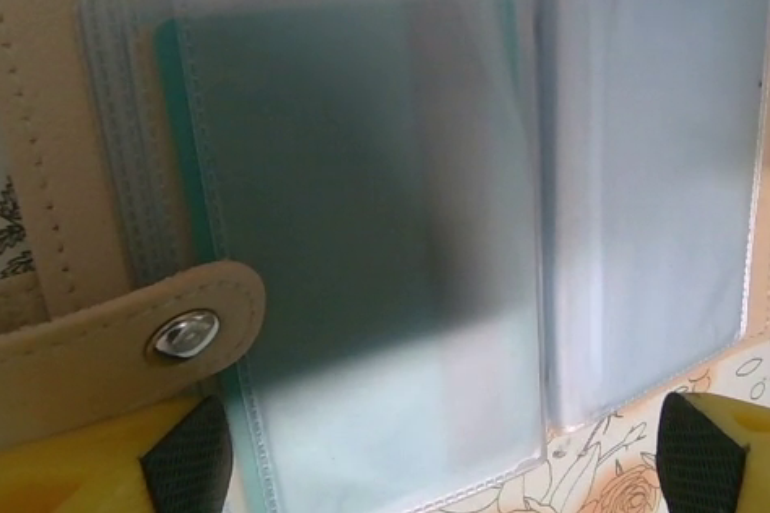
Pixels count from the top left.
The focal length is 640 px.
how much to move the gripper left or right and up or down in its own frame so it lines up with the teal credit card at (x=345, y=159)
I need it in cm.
left 1.5 cm; up 3.5 cm

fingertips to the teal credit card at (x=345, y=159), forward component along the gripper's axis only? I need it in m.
around 0.017 m

